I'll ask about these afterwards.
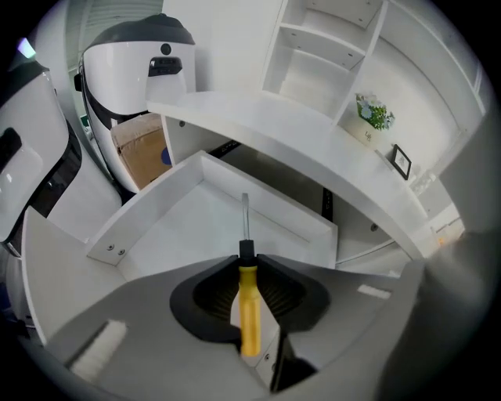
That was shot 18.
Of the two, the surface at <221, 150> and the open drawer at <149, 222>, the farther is the surface at <221, 150>.
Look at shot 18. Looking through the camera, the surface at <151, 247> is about 7.7 in away.
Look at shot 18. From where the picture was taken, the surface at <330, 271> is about 2.4 in away.
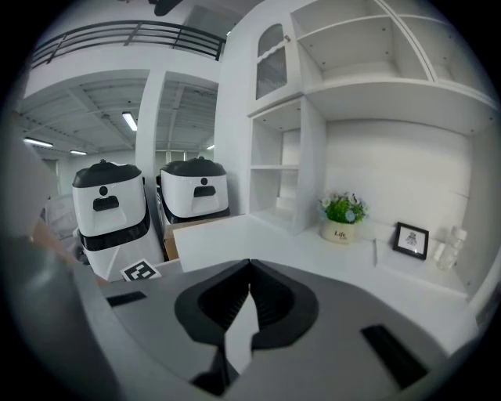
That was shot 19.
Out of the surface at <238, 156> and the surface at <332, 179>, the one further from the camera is the surface at <238, 156>.
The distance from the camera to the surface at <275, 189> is 27.9 in.
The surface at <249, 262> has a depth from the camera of 3.9 in.
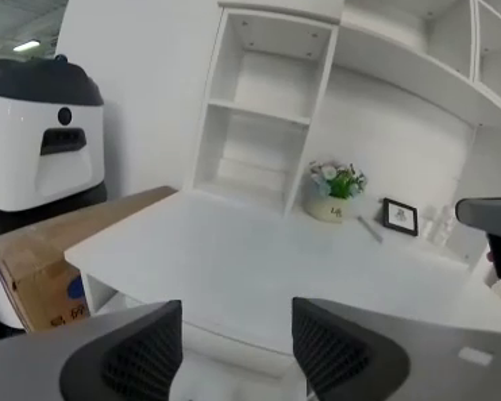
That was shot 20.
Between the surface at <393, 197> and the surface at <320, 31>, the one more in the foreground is the surface at <320, 31>.
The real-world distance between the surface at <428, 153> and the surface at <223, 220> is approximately 30.4 in.
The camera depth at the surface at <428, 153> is 24.1 in.
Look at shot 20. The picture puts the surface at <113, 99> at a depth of 30.1 in.
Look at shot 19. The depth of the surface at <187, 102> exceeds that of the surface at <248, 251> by 59.9 in.
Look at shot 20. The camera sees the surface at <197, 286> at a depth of 9.5 in.
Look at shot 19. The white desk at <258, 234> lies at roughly 17.1 in from the camera.
